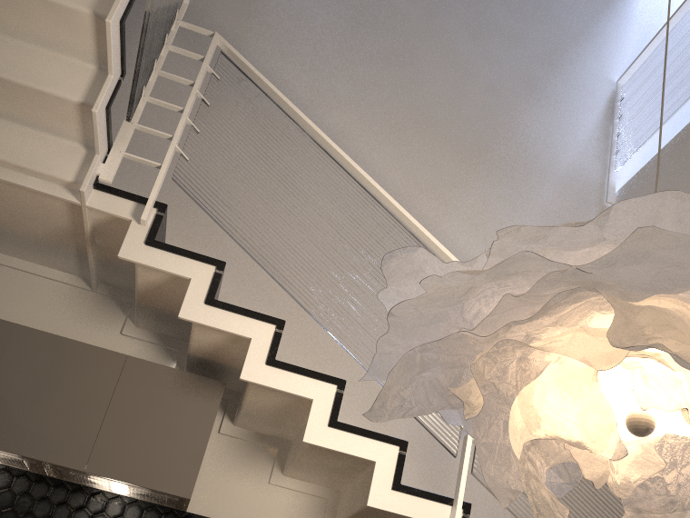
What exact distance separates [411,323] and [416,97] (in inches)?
144

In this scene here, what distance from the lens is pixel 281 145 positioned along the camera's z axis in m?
3.51

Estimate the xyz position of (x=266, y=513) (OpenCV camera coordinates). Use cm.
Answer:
(-37, 119, 375)

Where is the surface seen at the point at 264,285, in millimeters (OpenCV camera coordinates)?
(-421, 142, 4247)

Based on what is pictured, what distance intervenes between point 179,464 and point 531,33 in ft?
12.3

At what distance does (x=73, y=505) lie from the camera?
3.56m

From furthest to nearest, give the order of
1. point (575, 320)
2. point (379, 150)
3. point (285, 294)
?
point (379, 150) > point (285, 294) > point (575, 320)

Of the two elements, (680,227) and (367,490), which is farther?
(367,490)

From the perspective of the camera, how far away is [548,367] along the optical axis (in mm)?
1520

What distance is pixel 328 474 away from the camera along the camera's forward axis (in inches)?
142

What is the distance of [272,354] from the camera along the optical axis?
124 inches

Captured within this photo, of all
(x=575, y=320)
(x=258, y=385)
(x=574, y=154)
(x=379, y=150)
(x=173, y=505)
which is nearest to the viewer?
(x=575, y=320)

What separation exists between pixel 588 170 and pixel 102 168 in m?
3.13

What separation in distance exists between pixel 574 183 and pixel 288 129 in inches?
88.6

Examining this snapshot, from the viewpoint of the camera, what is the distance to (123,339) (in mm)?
3954

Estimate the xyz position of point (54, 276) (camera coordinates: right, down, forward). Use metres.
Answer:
(-1.42, 0.09, 3.99)

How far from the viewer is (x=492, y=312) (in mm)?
1454

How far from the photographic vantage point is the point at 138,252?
3.21 m

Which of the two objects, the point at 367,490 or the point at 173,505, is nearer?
the point at 367,490

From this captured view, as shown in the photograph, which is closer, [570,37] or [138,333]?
[138,333]

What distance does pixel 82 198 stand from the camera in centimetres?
320

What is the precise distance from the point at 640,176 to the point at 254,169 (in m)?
2.56

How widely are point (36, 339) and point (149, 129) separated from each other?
3.36 ft
